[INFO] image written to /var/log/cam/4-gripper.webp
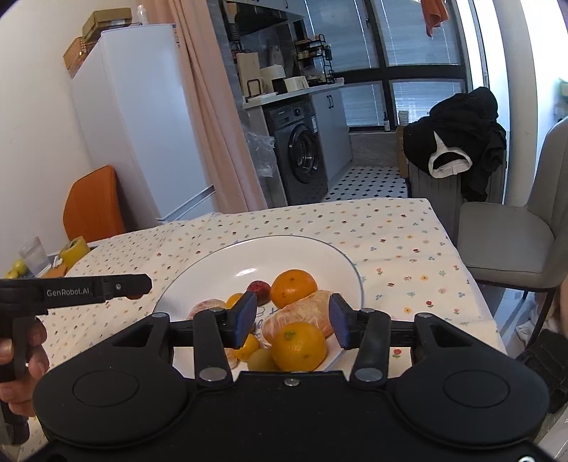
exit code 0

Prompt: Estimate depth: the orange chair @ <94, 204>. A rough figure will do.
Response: Maybe 985 millimeters.

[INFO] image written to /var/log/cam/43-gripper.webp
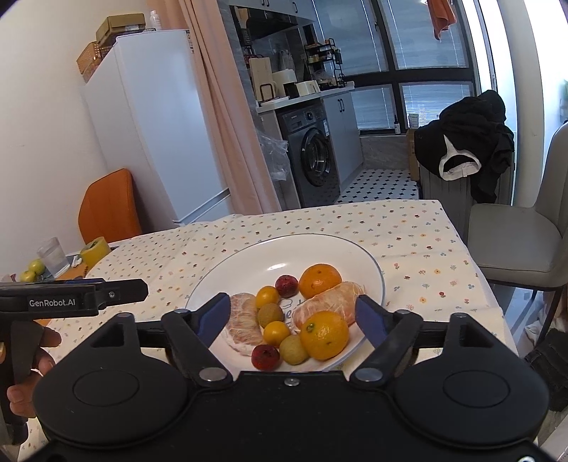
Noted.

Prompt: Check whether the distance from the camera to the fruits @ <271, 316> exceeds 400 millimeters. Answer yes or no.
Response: no

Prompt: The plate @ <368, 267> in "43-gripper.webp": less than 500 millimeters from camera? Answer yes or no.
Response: yes

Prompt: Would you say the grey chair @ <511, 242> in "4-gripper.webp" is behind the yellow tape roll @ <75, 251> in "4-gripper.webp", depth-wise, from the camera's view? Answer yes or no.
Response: yes

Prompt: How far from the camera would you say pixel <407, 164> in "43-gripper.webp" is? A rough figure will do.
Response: Depth: 2419 millimeters.

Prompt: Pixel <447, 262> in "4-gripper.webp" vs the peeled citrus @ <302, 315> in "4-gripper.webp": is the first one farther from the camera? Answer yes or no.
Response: yes

